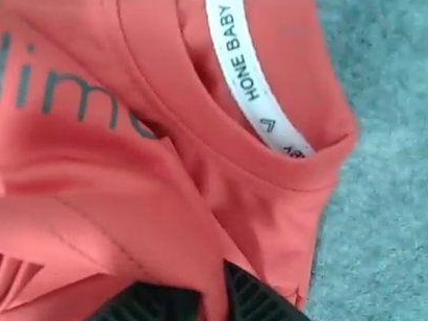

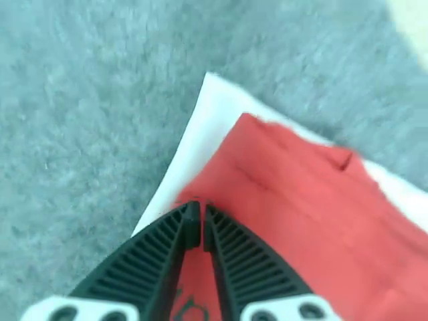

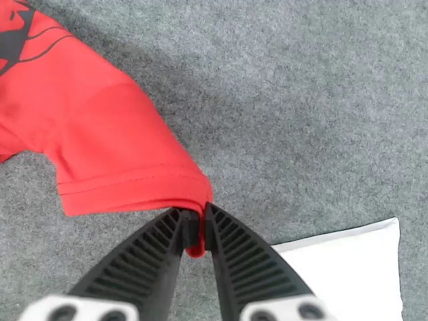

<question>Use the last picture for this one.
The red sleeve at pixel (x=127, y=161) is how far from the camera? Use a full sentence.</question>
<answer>Relative to the camera, the red sleeve at pixel (x=127, y=161) sits at a depth of 15.5 centimetres.</answer>
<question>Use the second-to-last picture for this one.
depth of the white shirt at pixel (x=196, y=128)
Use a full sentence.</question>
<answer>The depth of the white shirt at pixel (x=196, y=128) is 15.8 centimetres.</answer>
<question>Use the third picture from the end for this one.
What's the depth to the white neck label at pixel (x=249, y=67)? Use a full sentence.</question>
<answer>Seen from the camera, the white neck label at pixel (x=249, y=67) lies at a depth of 13.1 centimetres.</answer>
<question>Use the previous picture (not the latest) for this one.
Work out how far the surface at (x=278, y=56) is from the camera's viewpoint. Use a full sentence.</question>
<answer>Along the camera's viewing axis, the surface at (x=278, y=56) is 17.7 centimetres out.</answer>
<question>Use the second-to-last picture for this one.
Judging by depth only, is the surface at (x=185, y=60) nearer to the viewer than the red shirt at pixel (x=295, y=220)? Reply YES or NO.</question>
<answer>NO</answer>
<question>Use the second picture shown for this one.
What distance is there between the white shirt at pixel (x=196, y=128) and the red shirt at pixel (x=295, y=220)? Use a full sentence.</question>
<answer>Taking depth into account, the white shirt at pixel (x=196, y=128) and the red shirt at pixel (x=295, y=220) are 6.8 centimetres apart.</answer>
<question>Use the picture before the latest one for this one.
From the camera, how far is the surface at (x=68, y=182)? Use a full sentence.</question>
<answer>The surface at (x=68, y=182) lies at roughly 15.2 centimetres from the camera.</answer>
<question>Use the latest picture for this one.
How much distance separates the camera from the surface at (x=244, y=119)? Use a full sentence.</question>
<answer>Looking through the camera, the surface at (x=244, y=119) is about 31.2 centimetres away.</answer>
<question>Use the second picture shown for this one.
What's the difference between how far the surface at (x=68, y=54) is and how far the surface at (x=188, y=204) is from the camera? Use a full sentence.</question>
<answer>From the camera, the surface at (x=68, y=54) is more distant than the surface at (x=188, y=204) by 3.1 centimetres.</answer>
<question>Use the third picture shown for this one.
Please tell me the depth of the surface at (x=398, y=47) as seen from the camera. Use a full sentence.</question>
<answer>The z-distance from the camera to the surface at (x=398, y=47) is 36.1 centimetres.</answer>
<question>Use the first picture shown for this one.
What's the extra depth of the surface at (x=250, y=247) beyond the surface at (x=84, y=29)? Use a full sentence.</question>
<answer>Compared with the surface at (x=84, y=29), the surface at (x=250, y=247) is farther from the lens by 2.4 centimetres.</answer>
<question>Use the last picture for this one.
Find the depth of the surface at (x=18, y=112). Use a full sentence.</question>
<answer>Measured from the camera, the surface at (x=18, y=112) is 18.6 centimetres away.</answer>
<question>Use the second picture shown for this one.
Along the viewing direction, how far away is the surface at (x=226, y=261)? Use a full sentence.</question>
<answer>From the lens, the surface at (x=226, y=261) is about 9.7 centimetres away.</answer>
